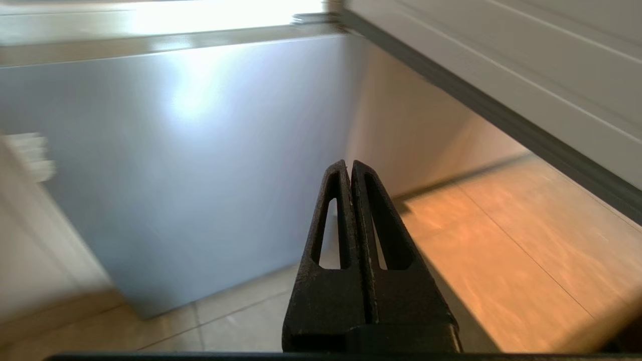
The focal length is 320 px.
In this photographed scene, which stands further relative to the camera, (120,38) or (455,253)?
(455,253)

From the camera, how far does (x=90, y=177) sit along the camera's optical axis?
556 mm

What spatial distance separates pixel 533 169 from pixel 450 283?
0.84 meters

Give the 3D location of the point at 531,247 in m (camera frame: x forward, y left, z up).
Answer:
(1.236, -0.809, -0.262)

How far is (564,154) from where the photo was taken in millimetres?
342

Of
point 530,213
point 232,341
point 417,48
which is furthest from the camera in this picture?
point 530,213

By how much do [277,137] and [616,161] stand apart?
21.46 inches

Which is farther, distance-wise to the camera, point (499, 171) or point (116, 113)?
point (499, 171)

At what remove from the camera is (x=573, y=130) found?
324 millimetres

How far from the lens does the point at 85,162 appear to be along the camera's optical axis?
53.5cm

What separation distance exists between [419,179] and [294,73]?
81.8 centimetres

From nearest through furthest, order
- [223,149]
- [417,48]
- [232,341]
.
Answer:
[417,48] → [223,149] → [232,341]

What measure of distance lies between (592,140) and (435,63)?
0.20 metres

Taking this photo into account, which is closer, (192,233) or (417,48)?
(417,48)

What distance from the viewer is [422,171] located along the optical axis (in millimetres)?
1249

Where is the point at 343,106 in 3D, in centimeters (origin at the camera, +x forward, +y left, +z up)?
(72.7, -5.0, 16.5)

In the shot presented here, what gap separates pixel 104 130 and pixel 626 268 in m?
1.69

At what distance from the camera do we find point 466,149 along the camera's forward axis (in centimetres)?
128.6

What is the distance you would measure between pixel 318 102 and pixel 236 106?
0.17 meters

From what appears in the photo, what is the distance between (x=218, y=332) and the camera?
3.069 ft

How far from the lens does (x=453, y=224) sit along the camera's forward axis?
128.3 centimetres

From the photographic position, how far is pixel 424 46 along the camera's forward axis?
425 millimetres

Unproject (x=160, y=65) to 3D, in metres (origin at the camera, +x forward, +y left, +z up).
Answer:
(0.493, 0.245, 0.173)
